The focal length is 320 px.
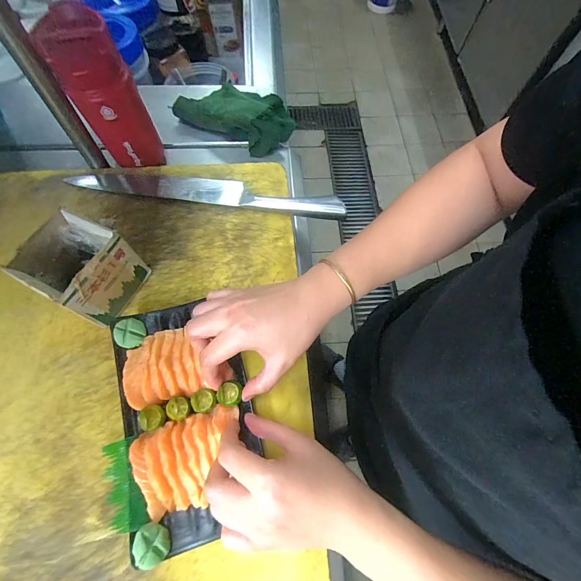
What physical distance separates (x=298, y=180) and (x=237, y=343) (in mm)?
308

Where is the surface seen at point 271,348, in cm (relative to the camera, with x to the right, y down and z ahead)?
(-1.6, 5.0, 28.0)

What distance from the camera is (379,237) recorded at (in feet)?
0.980

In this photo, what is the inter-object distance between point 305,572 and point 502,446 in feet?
0.761

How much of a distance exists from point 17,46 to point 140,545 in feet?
1.535

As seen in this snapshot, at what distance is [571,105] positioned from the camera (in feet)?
0.685

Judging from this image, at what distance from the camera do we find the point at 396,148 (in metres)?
1.570

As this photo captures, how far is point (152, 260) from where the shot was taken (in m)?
0.396

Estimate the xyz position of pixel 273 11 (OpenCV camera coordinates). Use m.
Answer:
(-0.034, -0.562, 0.651)

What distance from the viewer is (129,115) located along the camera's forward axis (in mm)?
397

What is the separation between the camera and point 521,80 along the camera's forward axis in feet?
5.171

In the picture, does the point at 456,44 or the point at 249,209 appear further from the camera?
the point at 456,44

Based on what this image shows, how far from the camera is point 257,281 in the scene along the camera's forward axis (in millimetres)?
392

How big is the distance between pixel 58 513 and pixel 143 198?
35.1 centimetres

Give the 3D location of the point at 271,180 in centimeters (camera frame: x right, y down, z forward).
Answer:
(-2.7, -15.2, 44.9)

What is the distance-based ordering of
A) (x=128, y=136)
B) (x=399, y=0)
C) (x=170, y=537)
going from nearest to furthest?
1. (x=170, y=537)
2. (x=128, y=136)
3. (x=399, y=0)

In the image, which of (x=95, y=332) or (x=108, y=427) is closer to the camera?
(x=108, y=427)

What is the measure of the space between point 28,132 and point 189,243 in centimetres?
31.6

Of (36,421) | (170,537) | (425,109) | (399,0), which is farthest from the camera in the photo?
(399,0)

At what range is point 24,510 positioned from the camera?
29.4 cm

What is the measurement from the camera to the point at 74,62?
0.324m

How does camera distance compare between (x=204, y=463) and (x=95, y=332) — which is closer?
(x=204, y=463)

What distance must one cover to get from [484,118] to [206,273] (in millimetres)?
1900
